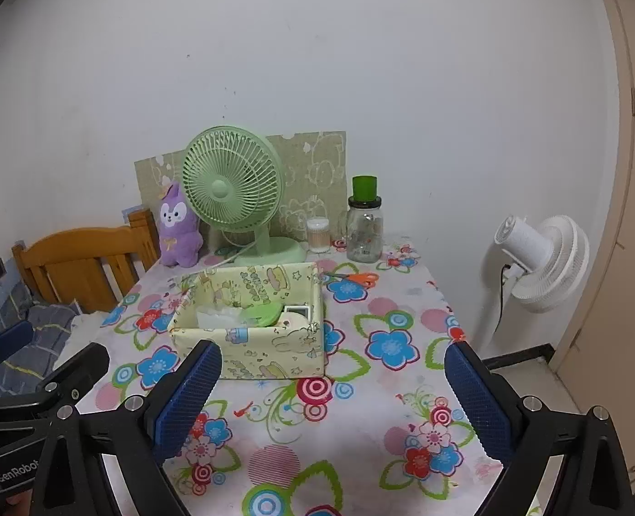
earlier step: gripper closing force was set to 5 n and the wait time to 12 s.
How much more distant from the viewpoint is the point at (537, 138) than the point at (240, 456)?
Answer:
34.4 centimetres
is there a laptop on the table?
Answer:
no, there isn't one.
Depth check: is the point at (159, 341) in front of the white floor fan near (539, 263) from the camera's point of view? Return a boolean.
Answer:
true
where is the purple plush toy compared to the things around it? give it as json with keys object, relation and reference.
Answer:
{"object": "purple plush toy", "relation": "next to", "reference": "green fan"}
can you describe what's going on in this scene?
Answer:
a table with a colorful flower-print cloth stands against a plain white wall, holding a green fan, a purple plush toy, a glass jar and a storage box. a white fan stands off to the right and a wooden headboard is on the left. black gripper fingers with blue pads reach in from the bottom corners.
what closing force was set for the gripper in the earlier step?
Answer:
the gripper closing force was set to 5 n.
